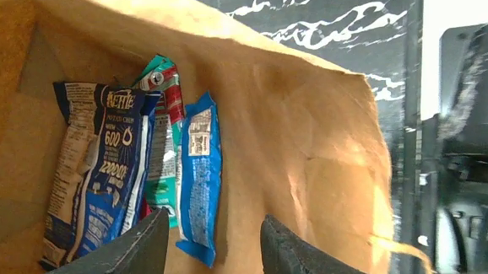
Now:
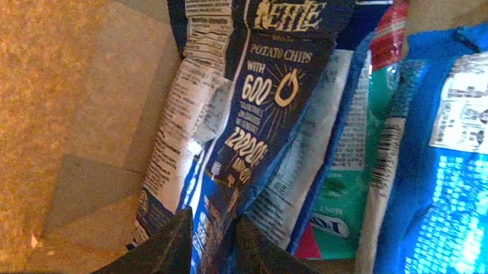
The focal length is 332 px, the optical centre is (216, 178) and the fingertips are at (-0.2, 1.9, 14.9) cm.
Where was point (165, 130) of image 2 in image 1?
[59, 171]
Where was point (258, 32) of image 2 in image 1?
[109, 108]
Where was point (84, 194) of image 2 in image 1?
[0, 225]
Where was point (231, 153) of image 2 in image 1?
[105, 175]
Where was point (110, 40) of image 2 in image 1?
[16, 117]
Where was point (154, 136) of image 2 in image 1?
[53, 176]
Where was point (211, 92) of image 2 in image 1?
[87, 143]
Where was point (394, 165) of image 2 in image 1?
[181, 168]
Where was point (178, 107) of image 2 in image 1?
[67, 155]
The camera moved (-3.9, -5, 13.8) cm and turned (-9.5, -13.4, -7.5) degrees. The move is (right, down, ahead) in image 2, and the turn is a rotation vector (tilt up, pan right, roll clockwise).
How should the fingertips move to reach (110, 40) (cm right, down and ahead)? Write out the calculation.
Same point in image 1: (16, 117)
Lens distortion: small
With the camera's turn undone = (16, 117) rotated by (9.5, 13.4, 7.5) degrees = (116, 47)
Disparity in y = 47 - 40 = 7 px, too small to triangulate
Depth ~ 19.7 cm
Right of the camera ~ -6.4 cm
Down from the camera ~ -8.3 cm
Offset = (right, down, depth) - fingertips = (-6.4, -8.3, 19.7) - (-0.2, 1.9, 14.9) = (-6.2, -10.2, 4.8) cm
Between the fingers? no
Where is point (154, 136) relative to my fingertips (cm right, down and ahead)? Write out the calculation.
Same point in image 1: (53, 176)
Lens distortion: small
With the camera's turn undone = (53, 176) rotated by (9.5, 13.4, 7.5) degrees = (144, 107)
Disparity in y = 107 - 136 = -29 px
Pixels from centre = 107 - 178 = -71 px
Depth = (focal length * move down - pixels from centre * move ahead) / disparity = (332 * (-5) - (-71) * 13.8) / (-29) = (-1660 - (-979.8)) / (-29) = -680.2 / (-29) = 23.5 cm
Right of the camera = (x - centre x) * depth / focal length = (154 - 216) * 23.5 / 332 = -4.4 cm
Down from the camera = (y - centre y) * depth / focal length = (136 - 178) * 23.5 / 332 = -3.0 cm
Offset = (right, down, depth) - fingertips = (-4.4, -3.0, 23.5) - (-0.2, 1.9, 14.9) = (-4.2, -4.9, 8.6) cm
Between the fingers? no
